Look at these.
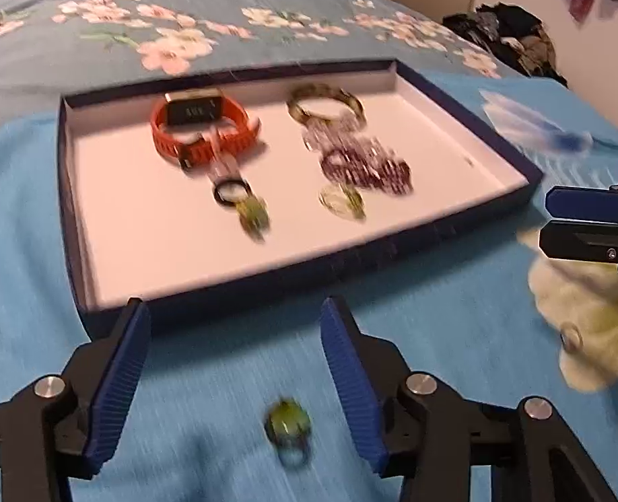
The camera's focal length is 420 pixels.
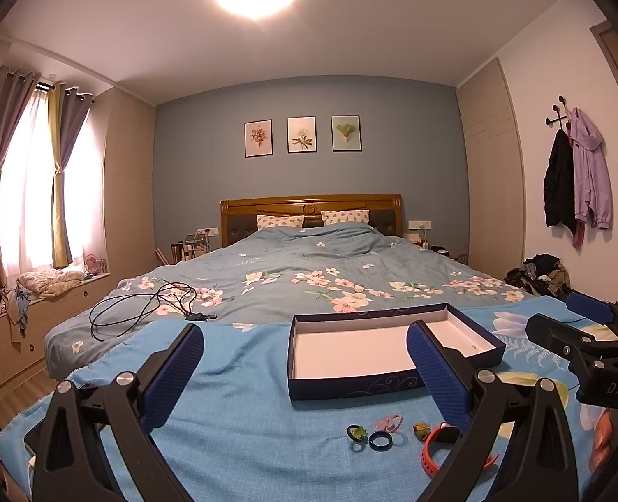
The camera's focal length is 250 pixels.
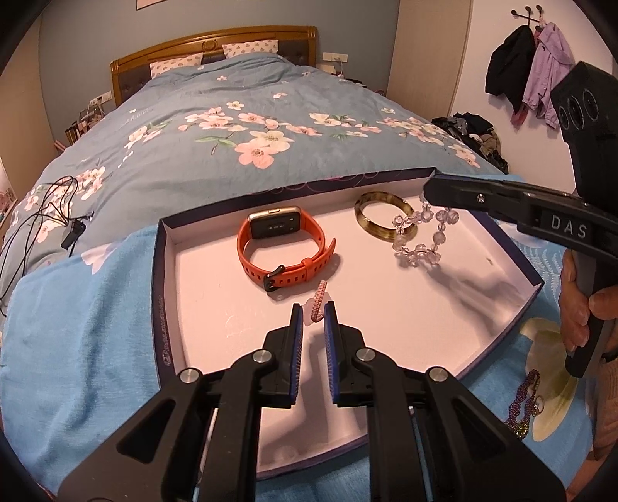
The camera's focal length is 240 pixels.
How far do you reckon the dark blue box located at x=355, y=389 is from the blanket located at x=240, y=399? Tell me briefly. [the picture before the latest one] About 13.0 centimeters, straight-line.
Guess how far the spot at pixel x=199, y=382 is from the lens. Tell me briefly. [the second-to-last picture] Estimated at 26.4 centimeters.
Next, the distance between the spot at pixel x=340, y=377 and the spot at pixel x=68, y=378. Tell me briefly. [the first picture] Roughly 6.5 centimeters in a straight line.
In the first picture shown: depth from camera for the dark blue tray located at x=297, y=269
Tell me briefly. I'd estimate 17.7 centimeters.
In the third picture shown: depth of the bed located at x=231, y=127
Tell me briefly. The depth is 45.2 centimeters.
